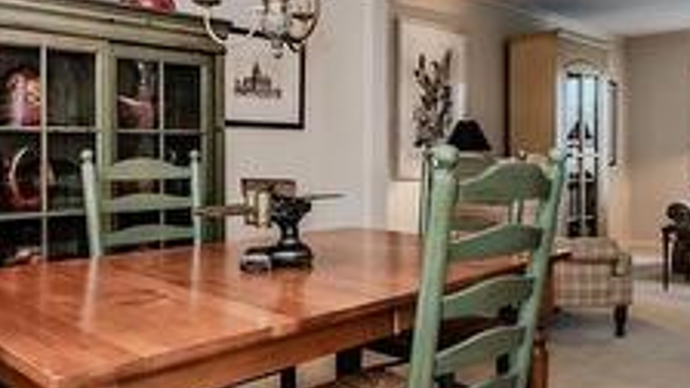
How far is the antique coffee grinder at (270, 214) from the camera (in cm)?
186.3
